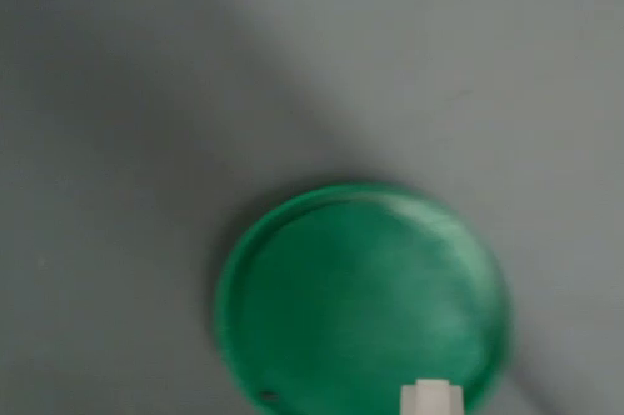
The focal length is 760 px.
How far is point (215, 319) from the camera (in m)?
0.231
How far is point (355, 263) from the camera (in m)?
0.223
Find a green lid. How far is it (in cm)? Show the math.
Position in the image: (359, 293)
Edges: (228, 363), (494, 261)
Span in pixels = sqrt((494 - 228)^2 + (363 - 261)^2) = 285 px
True span ≈ 8.6 cm
Distance from the camera = focal length * true span / span in pixels = 760 * 8.6 / 285 = 22.9 cm
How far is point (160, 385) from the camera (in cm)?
23.8
